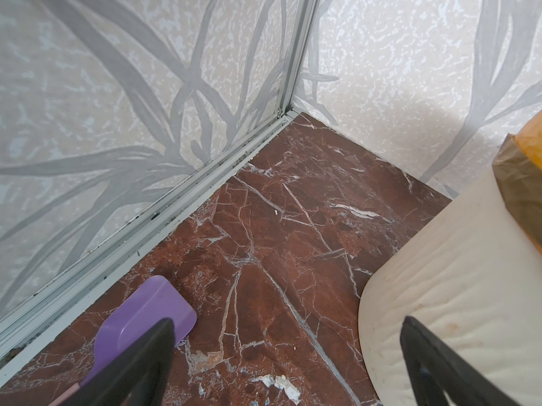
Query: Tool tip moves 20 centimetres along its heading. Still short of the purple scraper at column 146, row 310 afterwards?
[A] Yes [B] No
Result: [B]
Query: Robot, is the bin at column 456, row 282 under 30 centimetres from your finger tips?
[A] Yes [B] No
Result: [A]
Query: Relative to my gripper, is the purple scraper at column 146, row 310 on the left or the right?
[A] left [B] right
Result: [A]
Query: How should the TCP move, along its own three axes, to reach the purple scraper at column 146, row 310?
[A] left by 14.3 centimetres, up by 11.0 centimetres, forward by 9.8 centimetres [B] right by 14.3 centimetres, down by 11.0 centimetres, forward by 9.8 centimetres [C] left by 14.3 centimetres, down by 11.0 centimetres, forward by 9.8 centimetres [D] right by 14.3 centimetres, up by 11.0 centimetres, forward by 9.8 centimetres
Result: [C]
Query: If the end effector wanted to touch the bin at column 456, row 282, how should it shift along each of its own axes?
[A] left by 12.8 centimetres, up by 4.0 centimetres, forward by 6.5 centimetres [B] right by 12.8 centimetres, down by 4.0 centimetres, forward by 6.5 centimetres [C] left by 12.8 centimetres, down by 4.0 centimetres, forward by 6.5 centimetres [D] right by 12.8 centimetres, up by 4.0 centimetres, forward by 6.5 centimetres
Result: [B]
